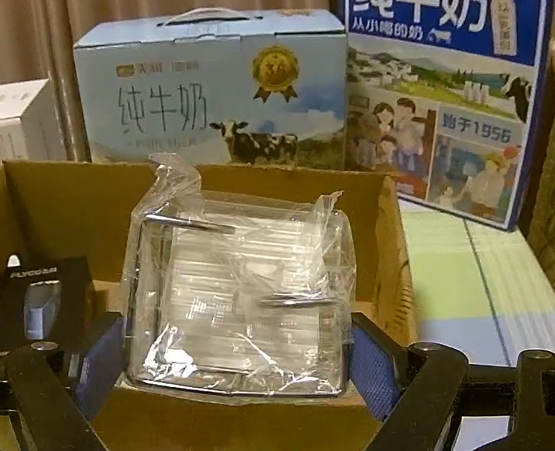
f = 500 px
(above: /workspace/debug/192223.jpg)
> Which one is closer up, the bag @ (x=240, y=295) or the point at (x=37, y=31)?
The bag @ (x=240, y=295), it seems.
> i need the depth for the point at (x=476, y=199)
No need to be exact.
529 mm.
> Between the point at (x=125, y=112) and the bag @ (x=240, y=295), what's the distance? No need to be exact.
The distance is about 405 mm.
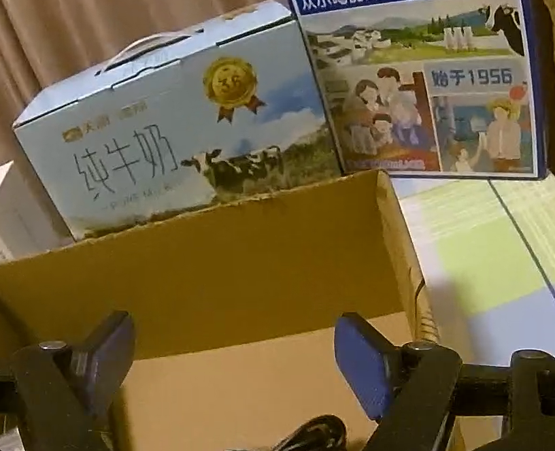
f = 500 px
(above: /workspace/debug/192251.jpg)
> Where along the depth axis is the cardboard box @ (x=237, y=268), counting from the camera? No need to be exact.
Looks like 352 mm.
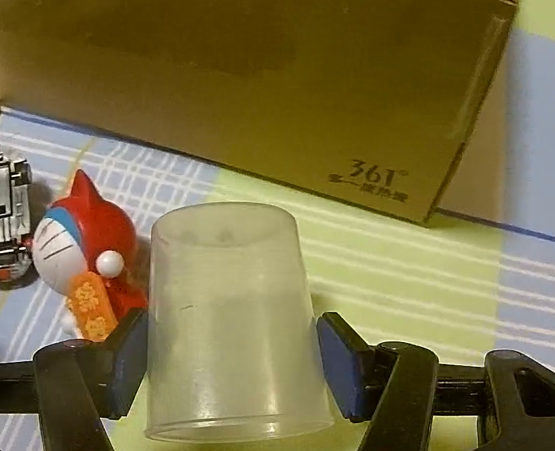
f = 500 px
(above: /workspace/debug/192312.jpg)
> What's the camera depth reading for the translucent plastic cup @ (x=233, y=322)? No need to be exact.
Roughly 127 mm from the viewpoint.
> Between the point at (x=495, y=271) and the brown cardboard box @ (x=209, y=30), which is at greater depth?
The point at (x=495, y=271).
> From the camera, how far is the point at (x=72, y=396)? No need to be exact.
76 mm.
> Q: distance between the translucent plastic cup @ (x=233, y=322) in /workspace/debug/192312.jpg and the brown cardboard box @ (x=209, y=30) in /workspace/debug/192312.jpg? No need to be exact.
It comes to 106 mm.
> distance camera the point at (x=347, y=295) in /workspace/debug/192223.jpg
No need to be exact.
About 138 mm.
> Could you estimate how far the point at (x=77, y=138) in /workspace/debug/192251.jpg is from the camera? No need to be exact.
That's 425 mm.
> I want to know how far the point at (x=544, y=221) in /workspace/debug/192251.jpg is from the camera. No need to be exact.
Somewhere near 404 mm.
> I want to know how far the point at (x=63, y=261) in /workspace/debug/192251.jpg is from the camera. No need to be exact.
Estimated at 351 mm.
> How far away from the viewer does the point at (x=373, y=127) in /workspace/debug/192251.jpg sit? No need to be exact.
I'd say 500 mm.
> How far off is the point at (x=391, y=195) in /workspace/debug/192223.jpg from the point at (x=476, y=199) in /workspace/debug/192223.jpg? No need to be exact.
Looks like 231 mm.
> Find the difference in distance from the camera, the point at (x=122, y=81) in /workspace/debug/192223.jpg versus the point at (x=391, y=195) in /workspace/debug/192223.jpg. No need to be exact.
Just about 126 mm.
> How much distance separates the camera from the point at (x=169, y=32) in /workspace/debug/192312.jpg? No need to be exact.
It's about 181 mm away.
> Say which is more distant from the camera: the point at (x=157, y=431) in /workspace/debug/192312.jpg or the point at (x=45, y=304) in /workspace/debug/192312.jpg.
My answer is the point at (x=45, y=304) in /workspace/debug/192312.jpg.
